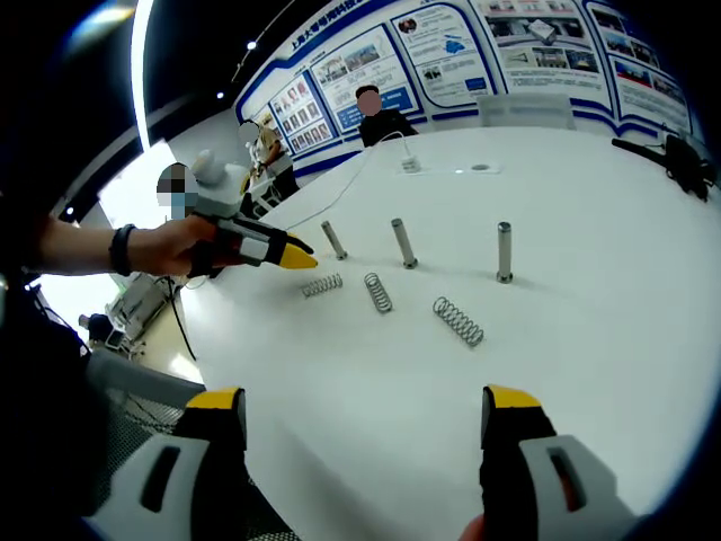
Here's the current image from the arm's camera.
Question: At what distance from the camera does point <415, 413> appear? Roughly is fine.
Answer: about 14 cm

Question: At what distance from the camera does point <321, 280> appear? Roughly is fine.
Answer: about 30 cm

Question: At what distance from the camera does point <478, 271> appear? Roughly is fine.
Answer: about 22 cm

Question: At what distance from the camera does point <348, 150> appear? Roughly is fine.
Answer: about 270 cm

